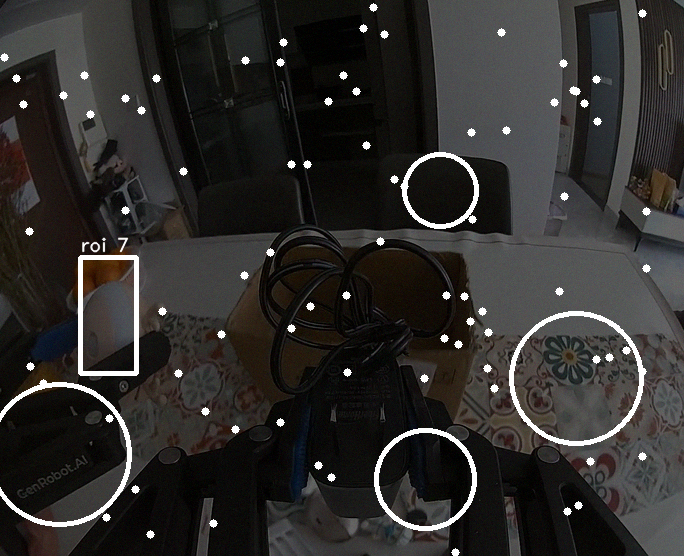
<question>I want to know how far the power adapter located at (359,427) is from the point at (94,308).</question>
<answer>about 0.144 meters</answer>
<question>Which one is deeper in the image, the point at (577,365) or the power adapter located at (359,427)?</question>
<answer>the point at (577,365)</answer>
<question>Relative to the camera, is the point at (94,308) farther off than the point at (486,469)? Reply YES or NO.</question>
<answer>YES</answer>
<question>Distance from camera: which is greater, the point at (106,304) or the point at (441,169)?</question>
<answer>the point at (441,169)</answer>
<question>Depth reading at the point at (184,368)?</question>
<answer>about 0.447 meters</answer>
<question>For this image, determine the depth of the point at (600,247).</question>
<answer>about 0.526 meters</answer>
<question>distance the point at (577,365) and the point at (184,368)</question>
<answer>about 0.612 meters</answer>
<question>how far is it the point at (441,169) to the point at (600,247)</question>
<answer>about 0.456 meters</answer>
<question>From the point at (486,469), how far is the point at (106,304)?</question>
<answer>about 0.171 meters</answer>
